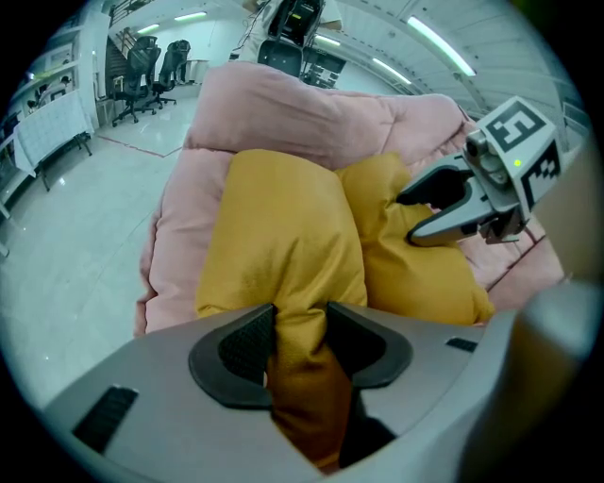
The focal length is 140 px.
Tell me the distance between the surface at [272, 222] and the surface at [207, 143]. Round it. Roughly 20 centimeters.
how about the surface at [272, 222], is it farther than 20 centimeters from the camera
Answer yes or no. No.
Estimate how far from the lens the surface at [347, 179] is. Round it. The depth is 21 centimeters.
Work out how far the surface at [345, 144] is from the surface at [281, 323]. Round it. approx 30 centimeters
Is the surface at [207, 143] nearer to the camera than the surface at [266, 223], or the other way round? I'd say the surface at [266, 223].
